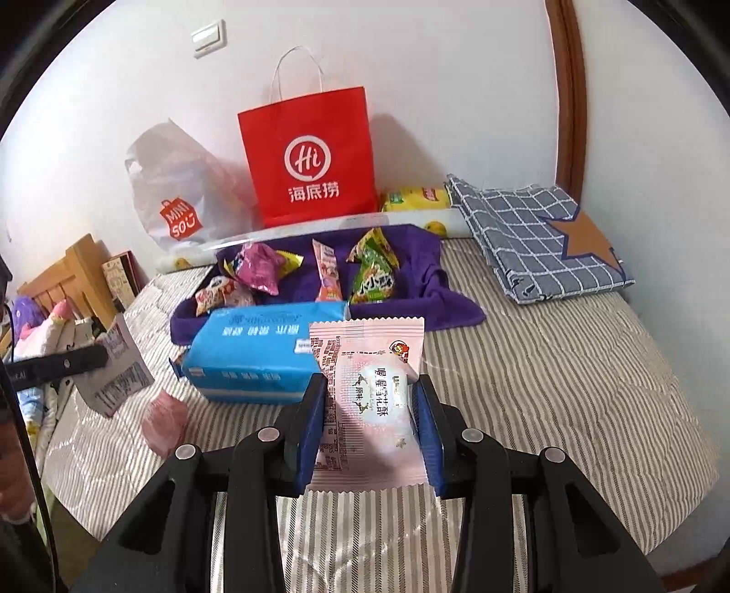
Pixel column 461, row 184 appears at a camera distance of 43.7 centimeters.
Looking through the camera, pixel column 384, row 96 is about 45.4 centimeters away.
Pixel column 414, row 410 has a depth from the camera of 10.4 centimeters.
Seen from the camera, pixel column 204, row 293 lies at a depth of 30.7 centimeters.
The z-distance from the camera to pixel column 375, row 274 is 31.9 centimeters.
